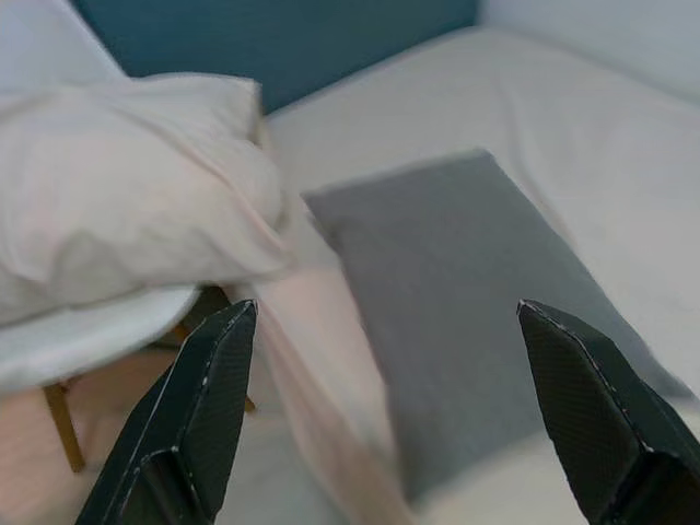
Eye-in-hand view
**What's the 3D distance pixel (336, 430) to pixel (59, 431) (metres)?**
0.595 m.

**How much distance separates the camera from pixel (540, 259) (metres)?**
0.476 m.

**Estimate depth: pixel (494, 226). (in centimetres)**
51.8 cm.

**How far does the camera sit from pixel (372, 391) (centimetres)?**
49.1 cm.

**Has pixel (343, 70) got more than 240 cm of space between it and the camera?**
Nope.

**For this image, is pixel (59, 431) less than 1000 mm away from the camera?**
Yep.

